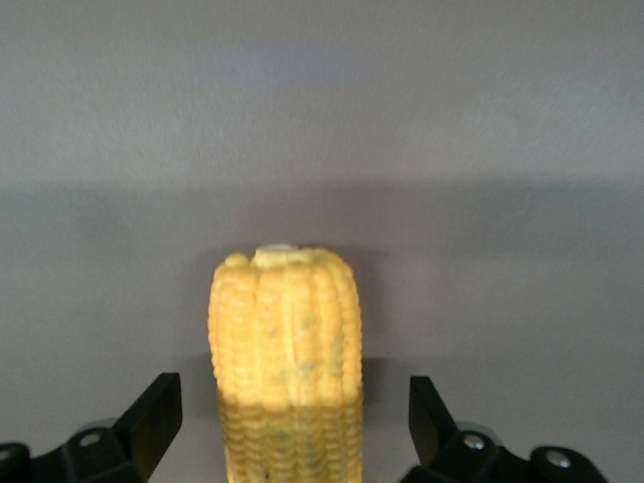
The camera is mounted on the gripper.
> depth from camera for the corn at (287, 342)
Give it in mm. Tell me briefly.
Maybe 114 millimetres.
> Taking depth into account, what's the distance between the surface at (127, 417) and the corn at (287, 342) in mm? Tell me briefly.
Approximately 55 millimetres.
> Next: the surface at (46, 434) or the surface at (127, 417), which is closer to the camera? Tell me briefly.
the surface at (127, 417)
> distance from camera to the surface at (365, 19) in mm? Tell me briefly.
Depth: 139 millimetres.
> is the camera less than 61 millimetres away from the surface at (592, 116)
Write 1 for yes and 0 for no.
0
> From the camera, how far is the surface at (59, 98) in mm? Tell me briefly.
That's 146 millimetres.
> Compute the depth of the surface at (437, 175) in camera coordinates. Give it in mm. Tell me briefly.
It's roughly 148 millimetres from the lens.
